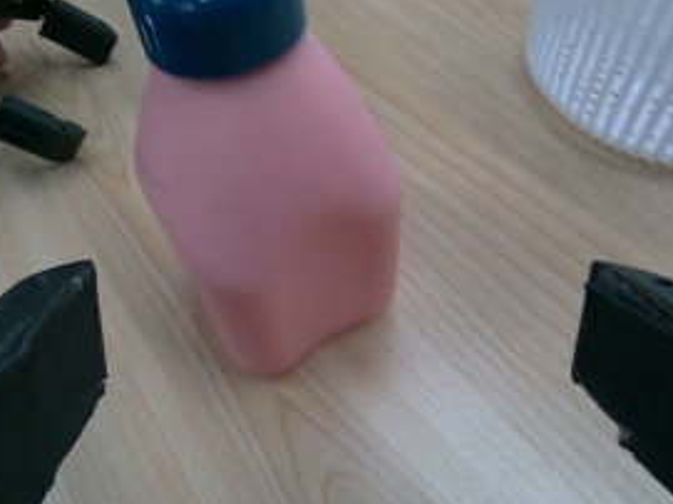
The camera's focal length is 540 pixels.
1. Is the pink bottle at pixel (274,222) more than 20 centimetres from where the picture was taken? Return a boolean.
false
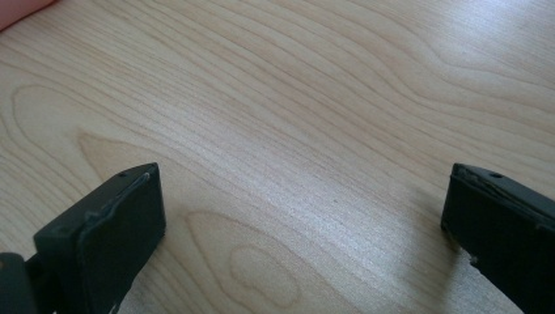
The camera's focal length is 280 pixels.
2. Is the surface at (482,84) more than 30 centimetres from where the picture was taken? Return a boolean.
false
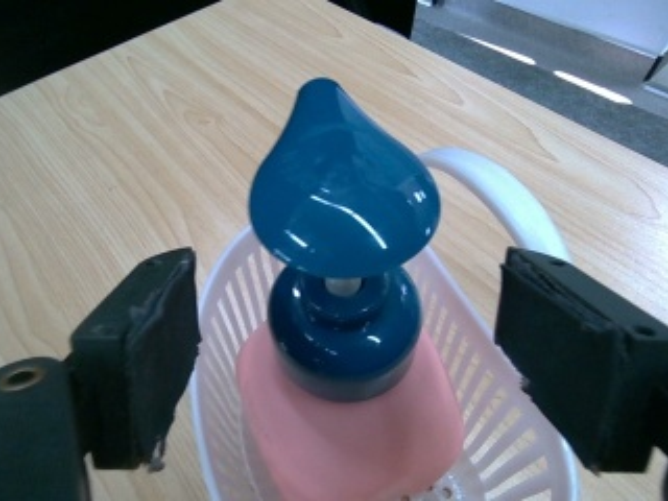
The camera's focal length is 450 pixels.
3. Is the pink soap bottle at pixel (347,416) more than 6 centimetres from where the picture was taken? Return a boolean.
true
